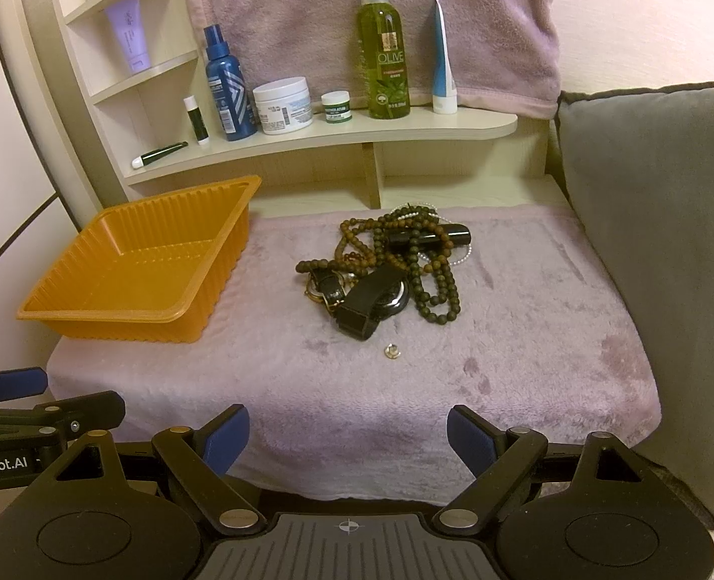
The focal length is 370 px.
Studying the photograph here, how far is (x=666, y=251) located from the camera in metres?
0.218

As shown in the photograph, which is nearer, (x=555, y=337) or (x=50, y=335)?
(x=555, y=337)

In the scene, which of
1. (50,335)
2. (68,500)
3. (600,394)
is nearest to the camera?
(68,500)

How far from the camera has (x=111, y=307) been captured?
37.8 cm

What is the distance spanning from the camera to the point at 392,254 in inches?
13.99

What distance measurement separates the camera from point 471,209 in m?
0.406

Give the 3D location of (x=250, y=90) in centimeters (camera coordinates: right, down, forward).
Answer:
(-12.9, -25.0, 41.4)

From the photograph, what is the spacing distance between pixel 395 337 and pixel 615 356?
180 millimetres

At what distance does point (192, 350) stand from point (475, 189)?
37.2cm

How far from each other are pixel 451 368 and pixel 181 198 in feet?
1.162

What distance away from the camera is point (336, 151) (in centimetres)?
48.5

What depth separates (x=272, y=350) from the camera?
0.298 meters

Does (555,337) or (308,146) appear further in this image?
(308,146)

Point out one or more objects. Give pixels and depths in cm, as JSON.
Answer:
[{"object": "mauve fleece towel", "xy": [475, 29], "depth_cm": 33.9}, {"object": "mauve plush cloth", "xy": [525, 335], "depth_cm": 27.5}]

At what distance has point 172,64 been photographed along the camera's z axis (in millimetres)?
353

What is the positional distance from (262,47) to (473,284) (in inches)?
14.05

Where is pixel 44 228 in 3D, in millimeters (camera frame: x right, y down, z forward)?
(-529, -118, 478)

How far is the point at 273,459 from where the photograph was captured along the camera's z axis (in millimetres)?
281
